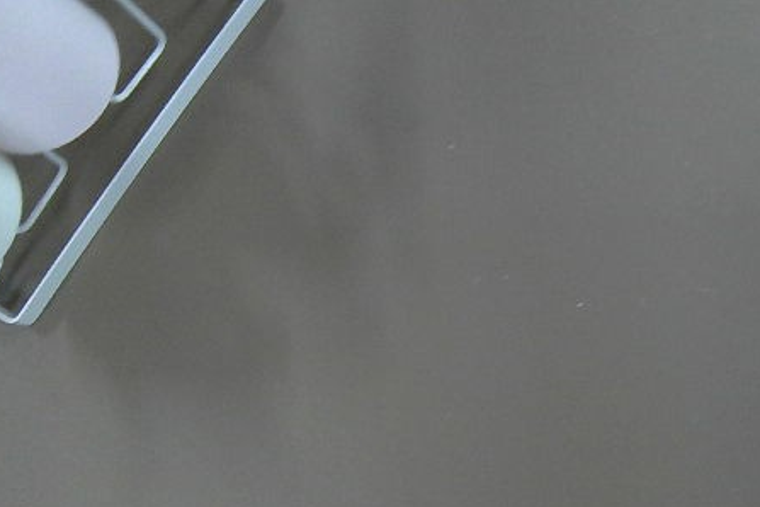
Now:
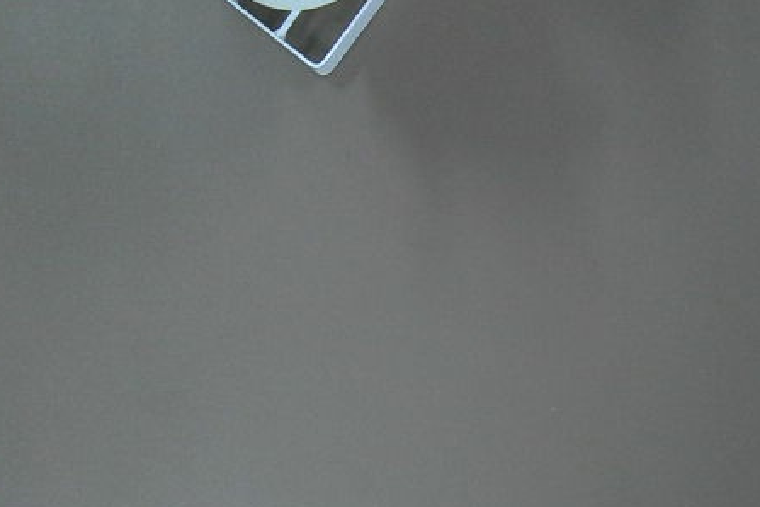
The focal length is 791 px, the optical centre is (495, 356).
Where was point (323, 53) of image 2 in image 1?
[23, 305]
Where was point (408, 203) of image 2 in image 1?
[111, 436]
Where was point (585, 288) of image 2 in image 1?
[282, 502]
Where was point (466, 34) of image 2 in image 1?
[156, 278]
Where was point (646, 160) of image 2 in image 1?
[330, 378]
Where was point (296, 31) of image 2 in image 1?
out of view
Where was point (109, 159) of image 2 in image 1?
out of view
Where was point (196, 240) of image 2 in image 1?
out of view
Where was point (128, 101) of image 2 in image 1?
out of view
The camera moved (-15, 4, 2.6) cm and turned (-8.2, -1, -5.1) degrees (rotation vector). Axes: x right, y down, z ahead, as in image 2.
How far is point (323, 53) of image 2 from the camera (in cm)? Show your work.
In image 1: (23, 305)
Lens distortion: small
With the camera's turn undone = (23, 305) rotated by (8.2, 1, 5.1) degrees = (42, 149)
Shift in x = 42 - 323 = -281 px
Pixels from centre = 42 - 495 = -453 px
Depth = (focal length * move right - pixels from centre * move ahead) / shift = (791 * (-15) - (-453) * 2.6) / (-281) = (-11865 - (-1177.8)) / (-281) = -10687.2 / (-281) = 38.0 cm
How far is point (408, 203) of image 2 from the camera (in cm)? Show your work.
In image 1: (111, 436)
Lens distortion: small
With the camera's turn undone = (111, 436) rotated by (8.2, 1, 5.1) degrees = (128, 289)
Shift in x = 128 - 408 = -280 px
Pixels from centre = 128 - 495 = -367 px
Depth = (focal length * move right - pixels from centre * move ahead) / shift = (791 * (-15) - (-367) * 2.6) / (-280) = (-11865 - (-954.2)) / (-280) = -10910.8 / (-280) = 39.0 cm
